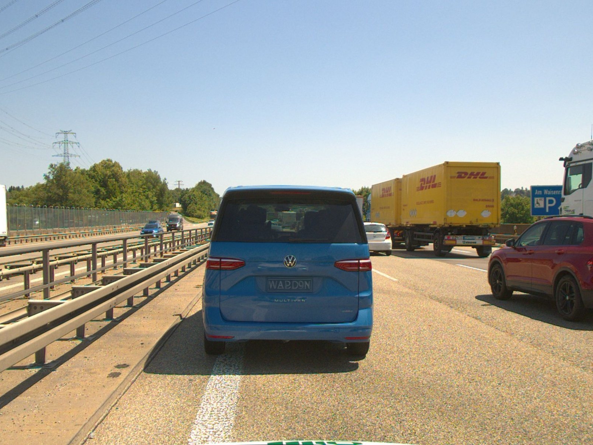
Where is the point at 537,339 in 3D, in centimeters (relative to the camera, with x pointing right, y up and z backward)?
(322, -148, -807)

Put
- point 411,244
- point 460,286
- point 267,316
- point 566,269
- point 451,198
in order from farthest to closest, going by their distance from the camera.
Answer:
point 411,244 → point 451,198 → point 460,286 → point 566,269 → point 267,316

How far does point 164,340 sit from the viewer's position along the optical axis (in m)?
7.34

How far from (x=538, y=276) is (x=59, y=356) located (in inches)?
321

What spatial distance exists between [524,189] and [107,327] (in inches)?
1301

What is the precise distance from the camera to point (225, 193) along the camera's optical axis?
6169mm

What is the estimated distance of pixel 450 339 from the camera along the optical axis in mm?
7915

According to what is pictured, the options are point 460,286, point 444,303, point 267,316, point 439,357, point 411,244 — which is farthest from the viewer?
point 411,244

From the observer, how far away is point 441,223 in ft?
88.6

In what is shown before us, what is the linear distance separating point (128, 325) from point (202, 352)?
7.82ft

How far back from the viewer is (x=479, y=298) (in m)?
12.3

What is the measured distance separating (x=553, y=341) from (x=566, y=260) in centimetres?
243

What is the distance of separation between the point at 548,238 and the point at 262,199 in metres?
6.41

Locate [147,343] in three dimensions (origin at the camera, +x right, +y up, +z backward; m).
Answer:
(-1.75, -1.35, -7.01)

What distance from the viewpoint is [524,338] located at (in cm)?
807

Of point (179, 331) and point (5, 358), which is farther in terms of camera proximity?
point (179, 331)

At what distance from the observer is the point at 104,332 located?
7625mm

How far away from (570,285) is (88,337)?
24.4 ft

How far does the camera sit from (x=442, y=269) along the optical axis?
19.4 m

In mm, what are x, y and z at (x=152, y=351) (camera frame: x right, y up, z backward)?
(-1587, -1349, -6548)

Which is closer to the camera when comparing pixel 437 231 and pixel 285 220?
pixel 285 220

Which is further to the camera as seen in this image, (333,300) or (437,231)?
(437,231)

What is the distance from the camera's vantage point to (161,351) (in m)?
6.73
